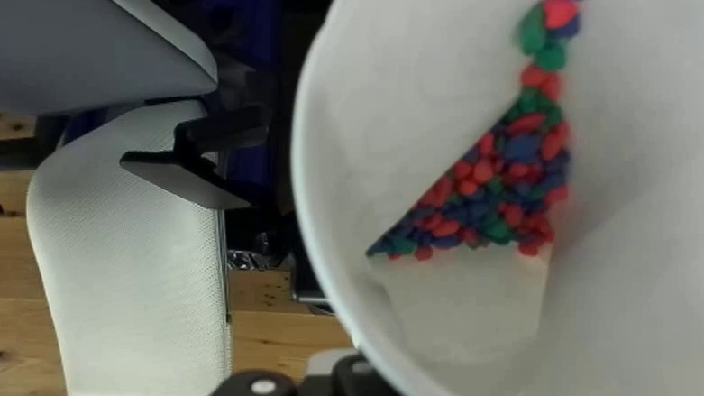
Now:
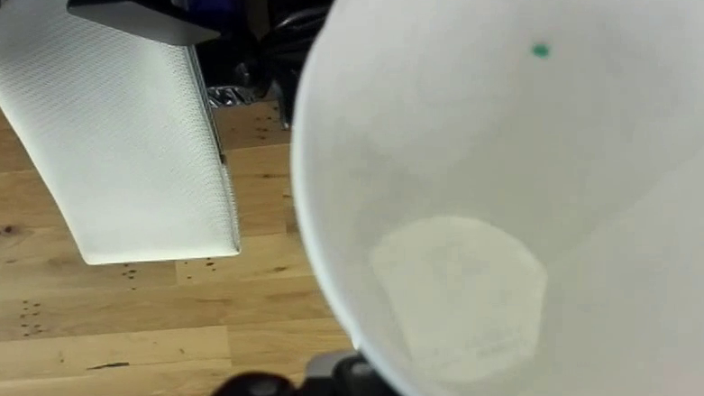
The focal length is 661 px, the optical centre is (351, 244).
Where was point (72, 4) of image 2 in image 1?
[124, 159]
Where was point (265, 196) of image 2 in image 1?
[260, 361]
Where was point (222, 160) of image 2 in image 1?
[227, 318]
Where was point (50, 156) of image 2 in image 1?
[63, 290]
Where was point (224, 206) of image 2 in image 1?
[219, 364]
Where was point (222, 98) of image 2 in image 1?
[238, 262]
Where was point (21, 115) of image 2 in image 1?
[46, 247]
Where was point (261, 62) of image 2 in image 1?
[281, 235]
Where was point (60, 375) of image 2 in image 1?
out of view
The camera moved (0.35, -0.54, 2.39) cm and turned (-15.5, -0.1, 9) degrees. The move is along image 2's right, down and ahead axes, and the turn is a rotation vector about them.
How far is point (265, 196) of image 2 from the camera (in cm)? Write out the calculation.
Match in image 1: (260, 361)
Lens distortion: small
Without the rotation = (260, 361) rotated by (15.5, 0.1, -9) degrees = (268, 194)
Disparity in x = 268 - 265 = 3 px, too small to triangulate
Depth ≈ 160.6 cm
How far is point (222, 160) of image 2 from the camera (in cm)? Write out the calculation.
Match in image 1: (227, 318)
Lens distortion: small
Without the rotation = (227, 318) rotated by (15.5, 0.1, -9) degrees = (227, 157)
Disparity in x = 227 - 222 = 5 px, too small to triangulate
Depth ≈ 108.7 cm
